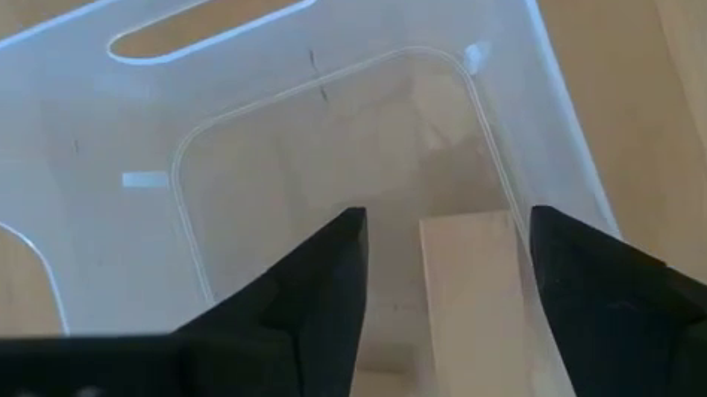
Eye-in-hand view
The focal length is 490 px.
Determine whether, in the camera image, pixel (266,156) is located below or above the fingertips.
In the camera image, pixel (266,156) is above the fingertips.
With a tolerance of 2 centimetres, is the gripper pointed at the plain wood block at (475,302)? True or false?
false
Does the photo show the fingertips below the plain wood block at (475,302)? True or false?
False.
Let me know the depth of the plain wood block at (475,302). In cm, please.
That's 15.5 centimetres.
